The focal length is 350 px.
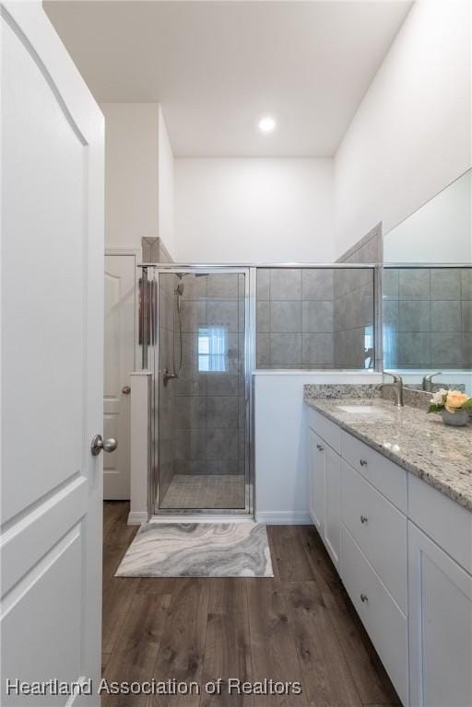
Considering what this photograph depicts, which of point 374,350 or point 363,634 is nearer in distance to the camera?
point 363,634

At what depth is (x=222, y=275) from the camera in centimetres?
265

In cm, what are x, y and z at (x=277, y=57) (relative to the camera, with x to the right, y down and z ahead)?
(27, -198, 231)

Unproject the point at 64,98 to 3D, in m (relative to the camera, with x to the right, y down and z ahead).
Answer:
(-0.41, -0.61, 0.83)

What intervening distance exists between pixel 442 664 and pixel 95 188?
1.58 m

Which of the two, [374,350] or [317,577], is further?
[374,350]

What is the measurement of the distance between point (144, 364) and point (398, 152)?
2.21 m

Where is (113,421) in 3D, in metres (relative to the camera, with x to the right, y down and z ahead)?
(-1.02, 0.57, 2.89)

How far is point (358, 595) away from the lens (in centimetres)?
144

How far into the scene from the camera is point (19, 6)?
0.65m

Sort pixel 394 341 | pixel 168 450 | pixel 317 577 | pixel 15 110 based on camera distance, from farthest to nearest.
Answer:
pixel 168 450, pixel 394 341, pixel 317 577, pixel 15 110

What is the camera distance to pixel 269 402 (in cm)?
251

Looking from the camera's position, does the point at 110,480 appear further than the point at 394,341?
Yes

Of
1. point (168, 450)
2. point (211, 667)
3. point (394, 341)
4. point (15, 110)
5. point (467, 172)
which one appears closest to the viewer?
point (15, 110)

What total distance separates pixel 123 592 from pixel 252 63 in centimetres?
332

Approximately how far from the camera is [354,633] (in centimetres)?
149

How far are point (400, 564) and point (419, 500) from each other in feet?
0.85

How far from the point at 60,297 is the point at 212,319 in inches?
76.3

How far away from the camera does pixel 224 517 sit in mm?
2518

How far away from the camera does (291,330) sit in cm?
324

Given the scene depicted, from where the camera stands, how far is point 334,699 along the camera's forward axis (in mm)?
1210

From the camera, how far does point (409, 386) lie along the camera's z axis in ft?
6.97

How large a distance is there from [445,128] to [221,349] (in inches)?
73.4
